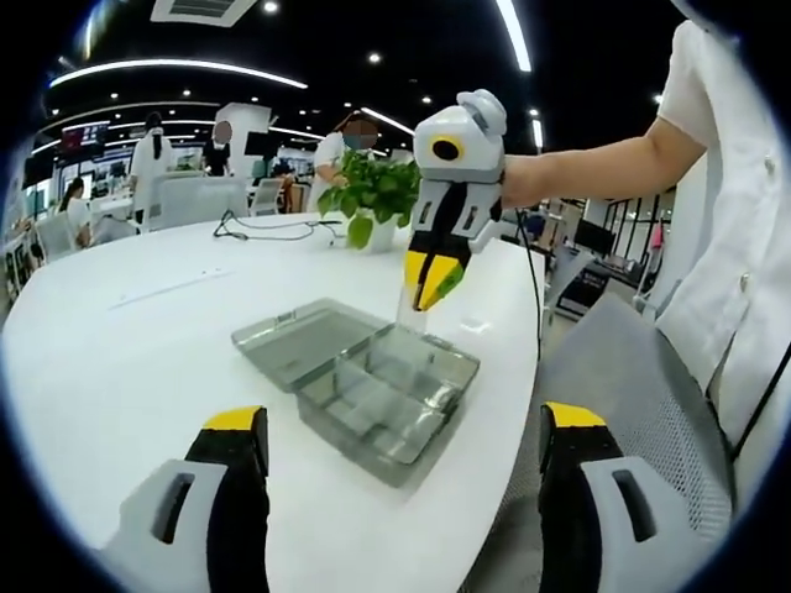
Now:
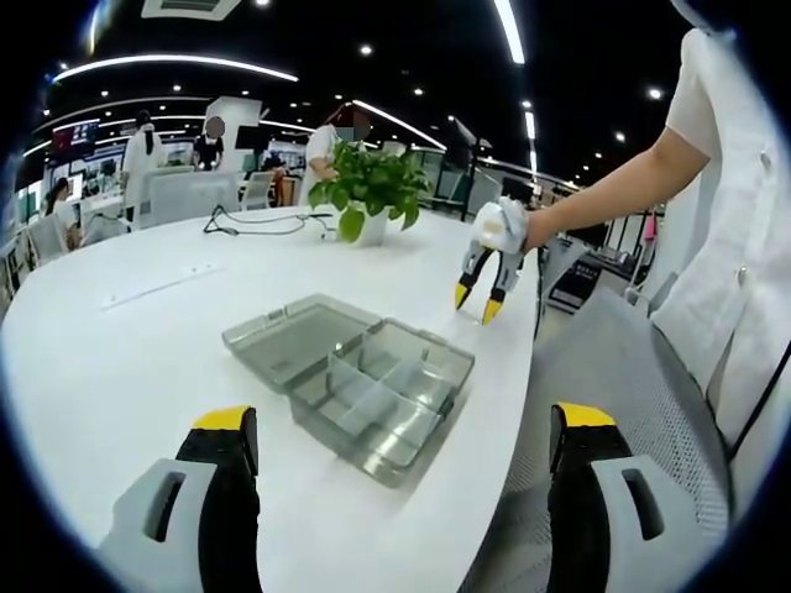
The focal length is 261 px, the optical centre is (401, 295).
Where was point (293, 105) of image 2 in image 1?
[302, 112]
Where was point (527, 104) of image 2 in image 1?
[534, 112]
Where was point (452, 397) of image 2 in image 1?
[457, 399]
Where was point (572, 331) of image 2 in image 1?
[577, 337]
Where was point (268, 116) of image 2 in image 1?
[278, 123]
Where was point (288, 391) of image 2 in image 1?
[296, 389]
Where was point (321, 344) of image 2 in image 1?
[329, 346]
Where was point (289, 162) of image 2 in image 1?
[298, 169]
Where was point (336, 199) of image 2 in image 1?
[345, 206]
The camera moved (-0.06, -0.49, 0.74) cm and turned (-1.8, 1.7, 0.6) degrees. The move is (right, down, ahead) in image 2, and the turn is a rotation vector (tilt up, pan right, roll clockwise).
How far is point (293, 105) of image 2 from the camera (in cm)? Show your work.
Match in image 1: (302, 112)
Lens distortion: too large to triangulate
Estimated depth: about 400.7 cm
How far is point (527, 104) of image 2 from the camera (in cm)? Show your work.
Match in image 1: (534, 112)
Lens distortion: too large to triangulate
Estimated depth: about 300.7 cm
